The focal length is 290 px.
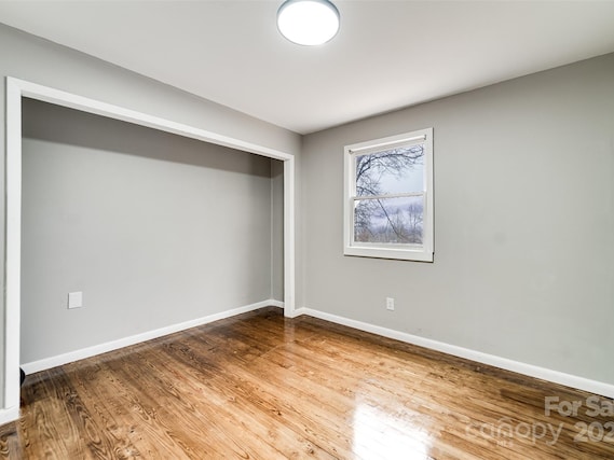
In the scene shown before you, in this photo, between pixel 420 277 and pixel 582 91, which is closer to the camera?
pixel 582 91

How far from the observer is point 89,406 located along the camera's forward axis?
197 centimetres

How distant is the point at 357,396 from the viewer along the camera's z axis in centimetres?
208

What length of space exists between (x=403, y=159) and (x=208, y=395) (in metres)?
2.85

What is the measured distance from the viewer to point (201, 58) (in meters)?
2.19

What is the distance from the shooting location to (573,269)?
2167 mm

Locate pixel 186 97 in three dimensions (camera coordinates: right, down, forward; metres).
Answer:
(-1.13, -1.25, 2.75)

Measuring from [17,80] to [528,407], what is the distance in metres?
3.94

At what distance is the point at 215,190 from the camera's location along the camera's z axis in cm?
375

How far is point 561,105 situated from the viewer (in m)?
2.22

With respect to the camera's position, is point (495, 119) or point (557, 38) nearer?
point (557, 38)

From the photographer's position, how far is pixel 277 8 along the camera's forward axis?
1.66m

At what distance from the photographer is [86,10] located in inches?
67.5

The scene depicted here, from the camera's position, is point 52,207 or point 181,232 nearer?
point 52,207

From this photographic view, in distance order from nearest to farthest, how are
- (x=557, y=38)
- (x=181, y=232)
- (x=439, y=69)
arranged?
(x=557, y=38), (x=439, y=69), (x=181, y=232)

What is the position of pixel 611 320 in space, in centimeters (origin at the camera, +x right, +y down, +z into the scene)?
(216, 64, 203)

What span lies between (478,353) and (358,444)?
1.58m

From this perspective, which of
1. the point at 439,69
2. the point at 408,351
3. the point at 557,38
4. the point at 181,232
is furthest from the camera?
the point at 181,232

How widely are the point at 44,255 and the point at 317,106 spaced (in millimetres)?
2826

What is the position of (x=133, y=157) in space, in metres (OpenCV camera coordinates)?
(-1.78, -0.74, 3.02)

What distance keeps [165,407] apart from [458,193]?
293 centimetres

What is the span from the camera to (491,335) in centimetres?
253

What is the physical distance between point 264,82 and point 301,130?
4.43 ft
